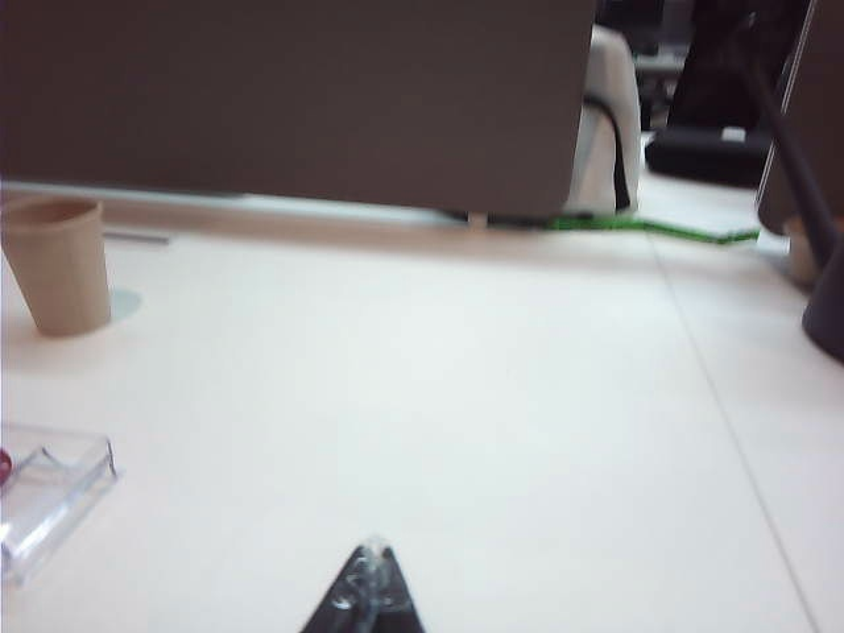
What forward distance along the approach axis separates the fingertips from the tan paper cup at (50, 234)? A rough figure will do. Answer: roughly 33 cm
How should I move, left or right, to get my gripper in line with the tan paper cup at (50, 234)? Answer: left
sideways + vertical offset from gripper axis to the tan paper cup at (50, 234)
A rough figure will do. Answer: 27 cm left, 9 cm down
